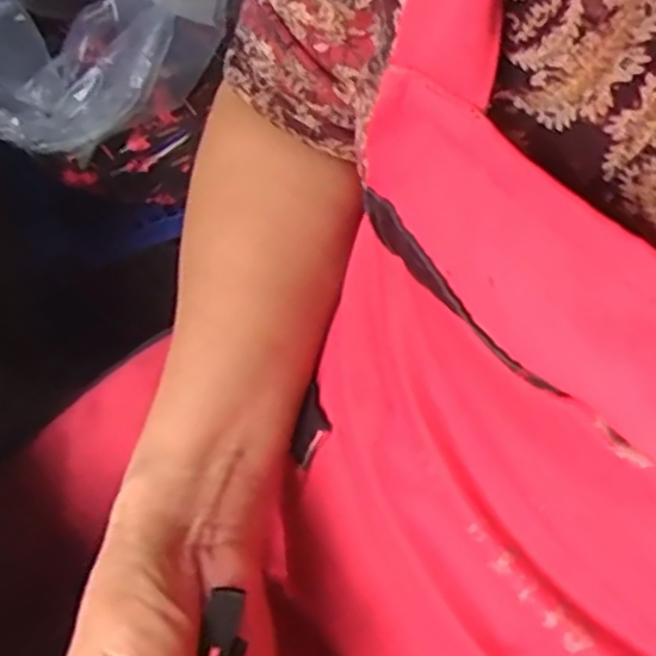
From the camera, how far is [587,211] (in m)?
0.159

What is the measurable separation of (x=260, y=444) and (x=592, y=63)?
200 mm

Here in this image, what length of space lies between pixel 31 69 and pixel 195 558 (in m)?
0.522

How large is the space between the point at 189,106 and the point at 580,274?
0.576 meters

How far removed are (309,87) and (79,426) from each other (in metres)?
0.245

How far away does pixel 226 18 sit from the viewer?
68.0 centimetres

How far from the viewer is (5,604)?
1.512ft

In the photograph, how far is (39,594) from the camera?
1.533ft

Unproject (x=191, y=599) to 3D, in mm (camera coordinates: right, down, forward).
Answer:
(-45, 91, 265)

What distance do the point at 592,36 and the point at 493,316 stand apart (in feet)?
0.233

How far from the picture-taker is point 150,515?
28.5 cm

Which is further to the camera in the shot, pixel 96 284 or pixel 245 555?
pixel 96 284

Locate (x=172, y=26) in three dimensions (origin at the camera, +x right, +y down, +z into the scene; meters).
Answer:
(-0.124, -0.245, 0.619)

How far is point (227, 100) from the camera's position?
1.223ft

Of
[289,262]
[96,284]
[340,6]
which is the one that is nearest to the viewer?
[340,6]

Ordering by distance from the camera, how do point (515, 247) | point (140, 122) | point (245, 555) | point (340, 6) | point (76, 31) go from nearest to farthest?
1. point (515, 247)
2. point (340, 6)
3. point (245, 555)
4. point (76, 31)
5. point (140, 122)

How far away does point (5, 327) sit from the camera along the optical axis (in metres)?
0.770

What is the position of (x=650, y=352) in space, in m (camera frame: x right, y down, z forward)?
(0.069, 0.005, 0.155)

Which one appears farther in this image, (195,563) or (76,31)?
(76,31)

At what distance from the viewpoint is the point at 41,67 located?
650 mm

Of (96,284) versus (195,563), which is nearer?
(195,563)

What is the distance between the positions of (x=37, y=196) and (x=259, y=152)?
0.422 metres

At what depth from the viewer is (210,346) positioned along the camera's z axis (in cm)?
32.7
